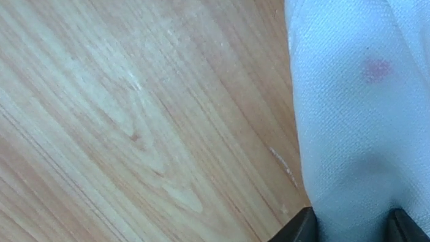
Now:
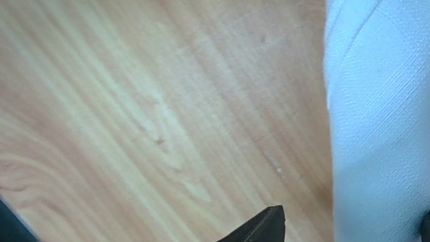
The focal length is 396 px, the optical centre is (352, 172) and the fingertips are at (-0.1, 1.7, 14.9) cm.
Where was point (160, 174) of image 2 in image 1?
[134, 178]
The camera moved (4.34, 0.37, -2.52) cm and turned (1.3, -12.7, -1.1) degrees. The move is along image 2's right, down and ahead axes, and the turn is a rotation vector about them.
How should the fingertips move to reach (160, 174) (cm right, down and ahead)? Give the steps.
Match in image 1: (134, 178)
Lens distortion: small
Corrected for the turn = (134, 178) rotated by (-1.3, 12.7, 1.1) degrees = (237, 183)
Parallax in x = 237 - 160 = 77 px
Pixels from centre = 237 - 352 = -115 px
Depth = (focal length * move right - pixels from centre * move ahead) / parallax = (396 * 4.34 - (-115) * (-2.52)) / 77 = (1718.64 - 289.8) / 77 = 1428.84 / 77 = 18.6 cm
Right of the camera = (x - centre x) * depth / focal length = (160 - 352) * 18.6 / 396 = -9.0 cm
Down from the camera = (y - centre y) * depth / focal length = (174 - 172) * 18.6 / 396 = 0.1 cm
Offset = (right, down, depth) - fingertips = (-9.0, 0.1, 18.6) - (-0.1, 1.7, 14.9) = (-8.9, -1.6, 3.7) cm
Would closing now pinch that exact spot? no
